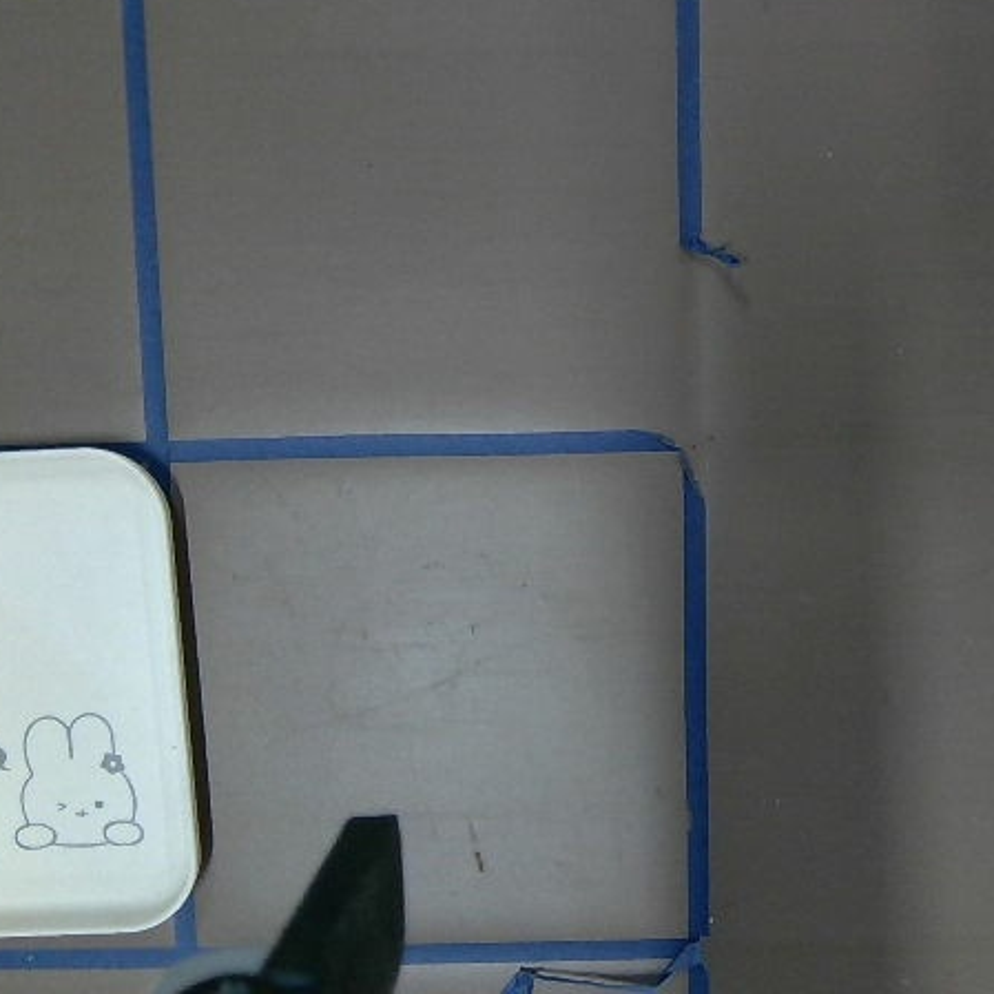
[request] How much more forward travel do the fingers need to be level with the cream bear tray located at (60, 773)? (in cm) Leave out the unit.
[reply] 30.2
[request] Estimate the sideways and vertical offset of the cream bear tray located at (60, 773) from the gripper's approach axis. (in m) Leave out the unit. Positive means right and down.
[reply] [-0.283, 0.117]
